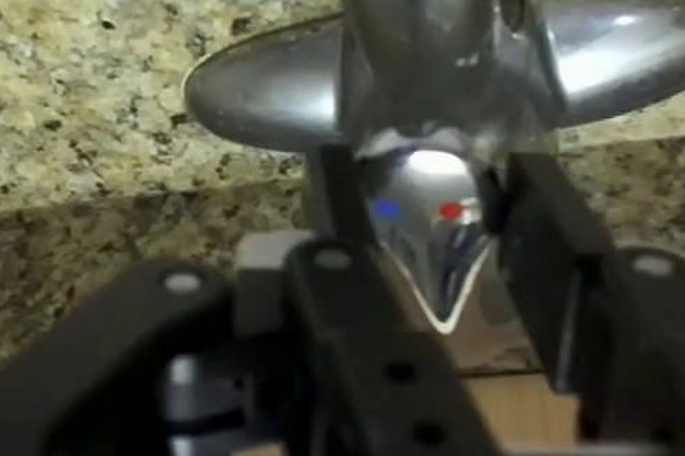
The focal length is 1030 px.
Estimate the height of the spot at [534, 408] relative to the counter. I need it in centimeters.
around 8.6 cm
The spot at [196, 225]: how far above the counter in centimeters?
around 1.6 cm
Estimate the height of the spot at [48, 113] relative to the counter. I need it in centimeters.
around 0.0 cm
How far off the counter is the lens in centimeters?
around 22.7 cm
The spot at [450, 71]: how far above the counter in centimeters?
around 7.5 cm
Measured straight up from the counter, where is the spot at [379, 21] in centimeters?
around 7.4 cm
